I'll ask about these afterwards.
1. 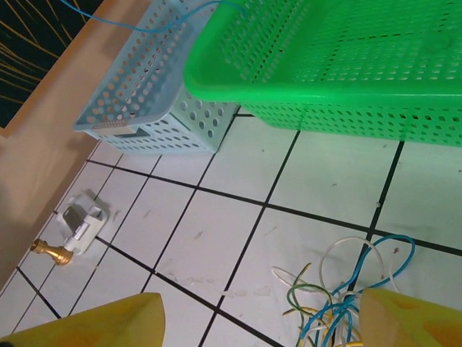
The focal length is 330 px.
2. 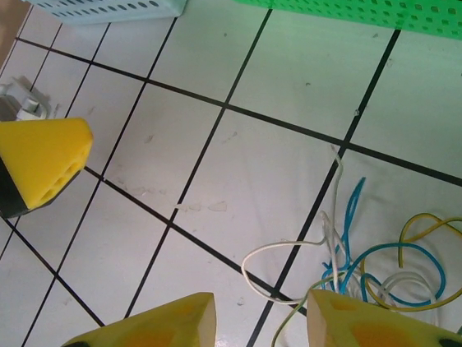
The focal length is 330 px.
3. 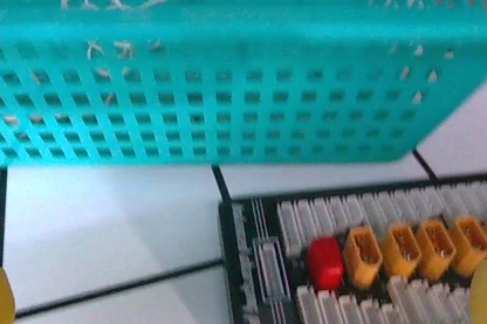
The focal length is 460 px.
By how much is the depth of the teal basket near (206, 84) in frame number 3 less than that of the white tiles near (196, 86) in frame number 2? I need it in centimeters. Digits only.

10.5

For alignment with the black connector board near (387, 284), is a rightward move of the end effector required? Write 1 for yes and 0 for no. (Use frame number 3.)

1

